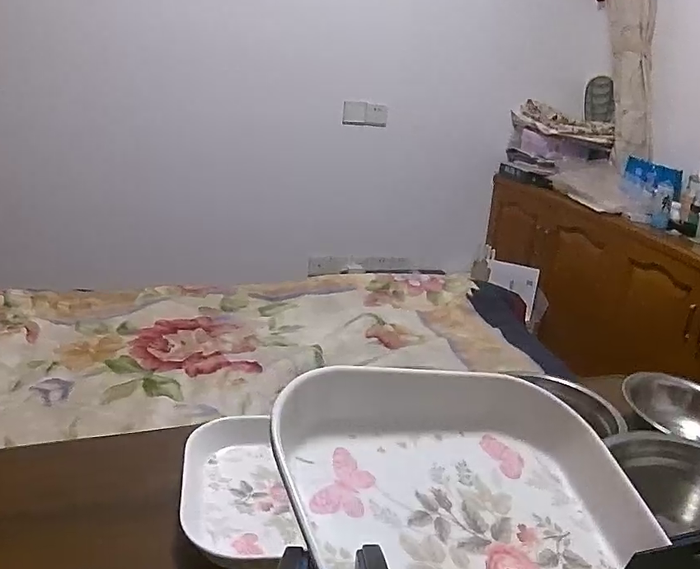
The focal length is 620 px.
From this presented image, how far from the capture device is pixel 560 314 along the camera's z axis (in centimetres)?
208.1

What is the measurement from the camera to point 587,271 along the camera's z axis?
6.356ft

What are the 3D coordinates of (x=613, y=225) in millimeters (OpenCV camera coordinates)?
(823, -217, 1823)

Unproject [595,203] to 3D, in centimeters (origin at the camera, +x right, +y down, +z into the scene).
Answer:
(79.7, -29.6, 191.1)

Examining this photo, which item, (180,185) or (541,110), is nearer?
(180,185)

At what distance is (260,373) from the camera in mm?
1120

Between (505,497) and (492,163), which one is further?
(492,163)

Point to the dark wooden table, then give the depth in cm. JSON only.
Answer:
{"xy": [54, 533], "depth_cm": 32.6}

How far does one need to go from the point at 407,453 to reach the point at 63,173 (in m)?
2.00

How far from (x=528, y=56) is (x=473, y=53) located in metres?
0.25

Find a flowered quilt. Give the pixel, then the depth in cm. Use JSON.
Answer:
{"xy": [169, 351], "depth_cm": 117.4}

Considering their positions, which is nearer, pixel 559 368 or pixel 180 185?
pixel 559 368

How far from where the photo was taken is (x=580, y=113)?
2.47 meters

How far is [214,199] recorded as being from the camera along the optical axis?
2.12m

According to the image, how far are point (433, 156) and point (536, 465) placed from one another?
2.20m

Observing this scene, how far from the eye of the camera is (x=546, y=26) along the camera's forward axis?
2.31 m

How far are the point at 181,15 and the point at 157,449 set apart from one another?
1835mm

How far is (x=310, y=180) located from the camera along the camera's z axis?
222.1cm

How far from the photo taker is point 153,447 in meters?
0.42
